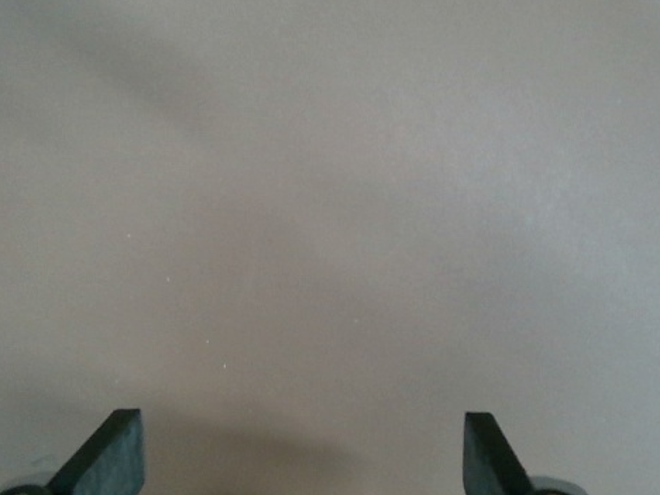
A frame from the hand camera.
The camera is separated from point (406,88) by 37.2 centimeters.
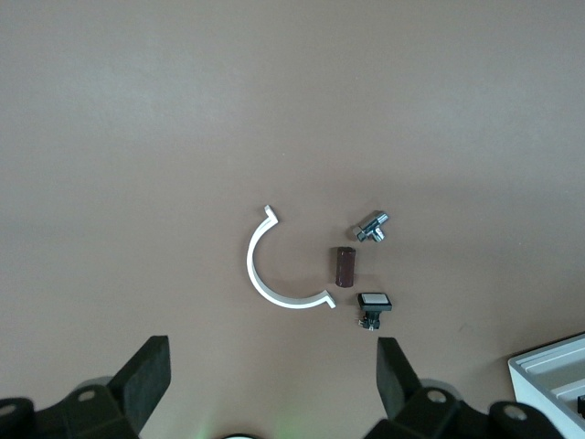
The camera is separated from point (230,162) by 54.1 centimeters.
